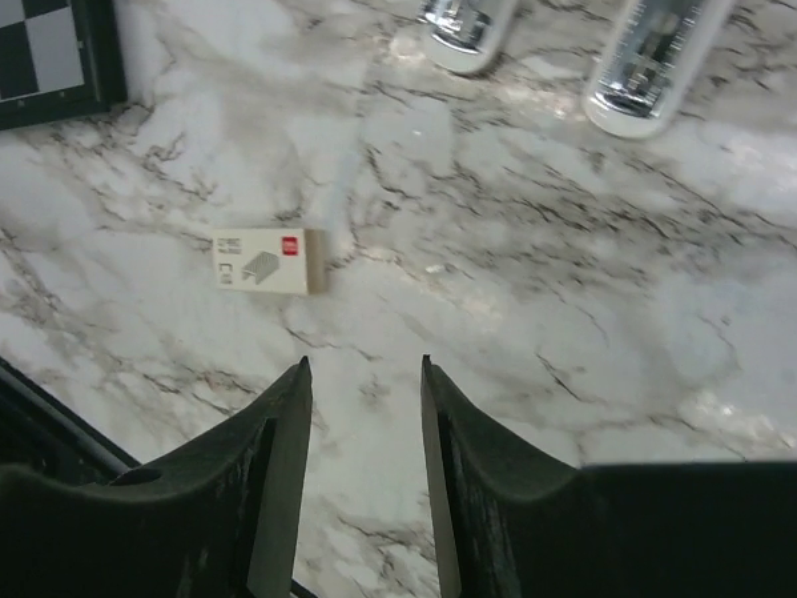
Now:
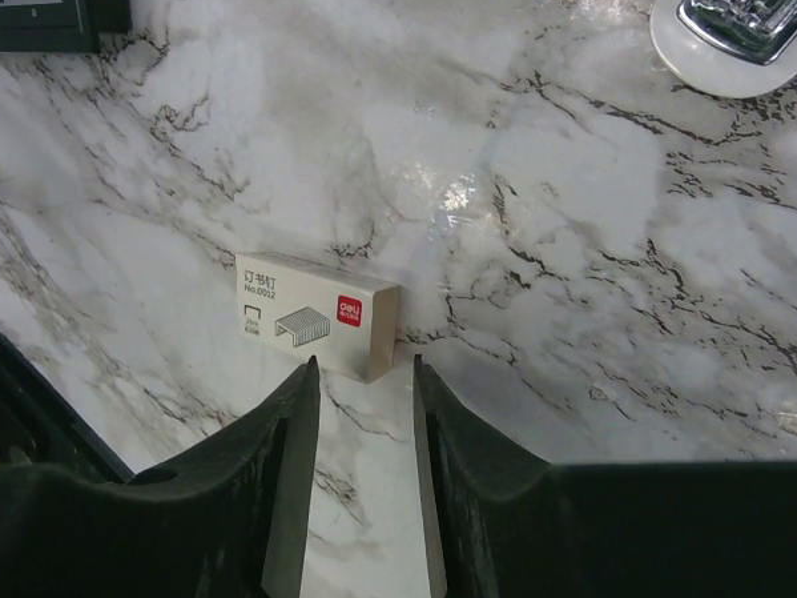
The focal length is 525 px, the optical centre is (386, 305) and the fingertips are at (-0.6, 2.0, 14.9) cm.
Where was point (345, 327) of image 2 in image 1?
[288, 258]
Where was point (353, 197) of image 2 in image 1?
[285, 179]
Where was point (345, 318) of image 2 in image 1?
[287, 252]
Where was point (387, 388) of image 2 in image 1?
[325, 307]
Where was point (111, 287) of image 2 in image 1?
[113, 294]
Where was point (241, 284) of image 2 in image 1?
[216, 249]
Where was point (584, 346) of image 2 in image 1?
[436, 238]
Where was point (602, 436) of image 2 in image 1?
[460, 297]
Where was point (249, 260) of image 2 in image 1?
[220, 231]
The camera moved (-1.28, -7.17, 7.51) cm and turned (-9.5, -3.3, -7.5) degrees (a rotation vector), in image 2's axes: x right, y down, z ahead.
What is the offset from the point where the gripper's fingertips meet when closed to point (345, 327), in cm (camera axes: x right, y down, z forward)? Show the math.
In image 1: (288, 258)
Lens distortion: small
Without the rotation = (288, 258) rotated by (9.5, 3.3, 7.5) degrees = (329, 158)
Parallax in y = 158 - 327 = -169 px
Pixels from centre = 158 - 305 = -147 px
Depth = (focal length * move down - pixels from centre * move ahead) / parallax = (525 * (-7.17) - (-147) * 7.51) / (-169) = (-3764.25 - (-1103.97)) / (-169) = -2660.28 / (-169) = 15.7 cm
Right of the camera = (x - centre x) * depth / focal length = (345 - 386) * 15.7 / 525 = -1.2 cm
Down from the camera = (y - centre y) * depth / focal length = (327 - 305) * 15.7 / 525 = 0.7 cm
Offset = (right, down, depth) - fingertips = (-1.2, 0.7, 15.7) - (-0.6, 2.0, 14.9) = (-0.6, -1.3, 0.8) cm
Would the fingertips close on that exact spot? maybe
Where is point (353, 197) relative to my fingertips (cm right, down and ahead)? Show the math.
In image 1: (285, 179)
Lens distortion: small
Without the rotation = (285, 179) rotated by (9.5, 3.3, 7.5) degrees = (335, 73)
Parallax in y = 73 - 197 = -124 px
Pixels from centre = 73 - 305 = -232 px
Depth = (focal length * move down - pixels from centre * move ahead) / parallax = (525 * (-7.17) - (-232) * 7.51) / (-124) = (-3764.25 - (-1742.32)) / (-124) = -2021.93 / (-124) = 16.3 cm
Right of the camera = (x - centre x) * depth / focal length = (353 - 386) * 16.3 / 525 = -1.0 cm
Down from the camera = (y - centre y) * depth / focal length = (197 - 305) * 16.3 / 525 = -3.4 cm
Offset = (right, down, depth) - fingertips = (-1.0, -3.4, 16.3) - (-0.6, 2.0, 14.9) = (-0.4, -5.4, 1.4) cm
Would the fingertips close on that exact spot? no
